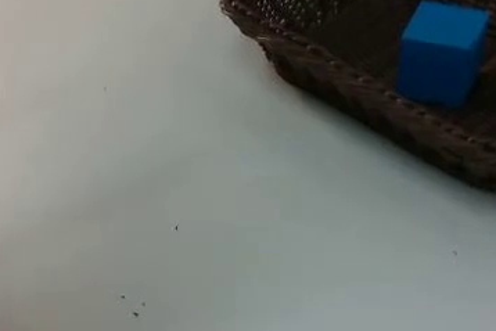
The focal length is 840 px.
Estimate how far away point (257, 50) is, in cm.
70.4
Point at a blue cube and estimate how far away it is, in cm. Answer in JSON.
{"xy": [444, 39], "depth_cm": 58.2}
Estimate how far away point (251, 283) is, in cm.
53.3
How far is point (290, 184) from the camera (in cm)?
59.2
